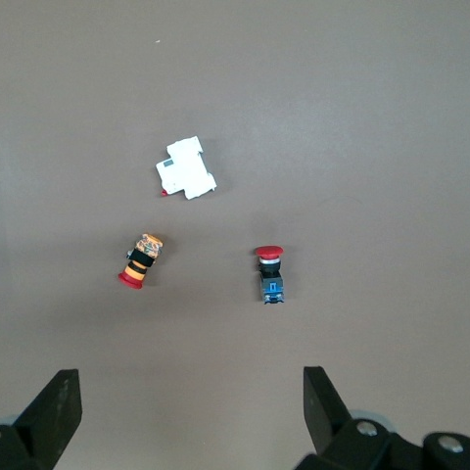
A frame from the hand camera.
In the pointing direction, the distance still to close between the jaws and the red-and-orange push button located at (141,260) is 374 mm.
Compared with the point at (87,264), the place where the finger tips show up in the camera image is lower.
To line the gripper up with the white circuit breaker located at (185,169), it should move 28 mm to the left and 108 mm up.
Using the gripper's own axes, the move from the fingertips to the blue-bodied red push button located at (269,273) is 89 mm to the right, 35 mm down and 367 mm forward.
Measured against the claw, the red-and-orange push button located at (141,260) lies left.
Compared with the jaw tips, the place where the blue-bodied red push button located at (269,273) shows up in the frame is higher.
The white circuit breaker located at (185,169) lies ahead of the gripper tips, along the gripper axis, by 363 mm.
